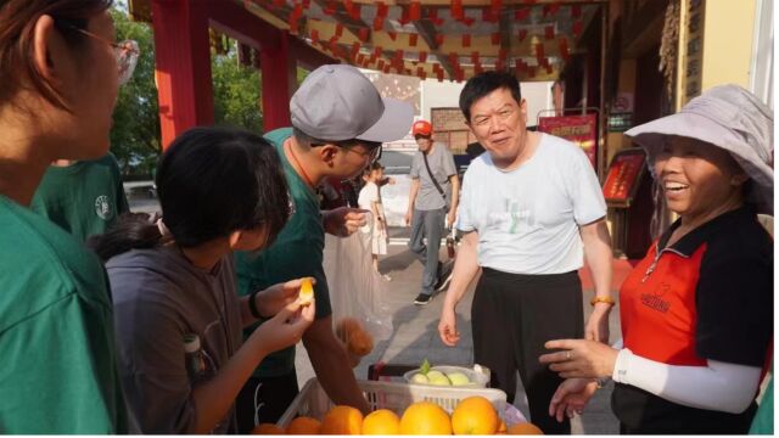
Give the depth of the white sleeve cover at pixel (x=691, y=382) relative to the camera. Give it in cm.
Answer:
117.6 cm
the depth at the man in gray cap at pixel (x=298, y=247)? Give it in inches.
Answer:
55.6 in
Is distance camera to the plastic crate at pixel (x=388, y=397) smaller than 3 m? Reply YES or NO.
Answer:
YES
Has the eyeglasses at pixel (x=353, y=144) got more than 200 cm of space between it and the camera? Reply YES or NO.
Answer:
NO
